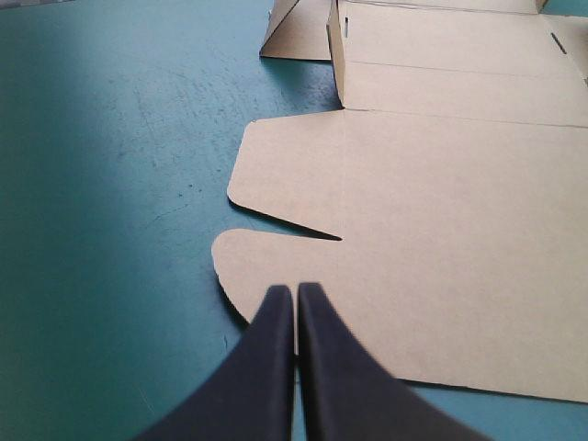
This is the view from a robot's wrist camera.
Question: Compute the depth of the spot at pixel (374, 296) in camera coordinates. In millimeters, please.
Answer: 318 millimeters

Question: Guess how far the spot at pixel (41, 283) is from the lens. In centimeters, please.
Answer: 32.1 centimeters

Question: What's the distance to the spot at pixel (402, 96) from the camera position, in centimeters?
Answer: 49.8 centimeters

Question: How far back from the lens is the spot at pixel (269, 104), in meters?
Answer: 0.483 meters

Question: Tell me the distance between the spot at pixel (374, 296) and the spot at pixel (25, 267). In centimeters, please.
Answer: 25.0 centimeters

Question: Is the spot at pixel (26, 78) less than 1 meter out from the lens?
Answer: yes

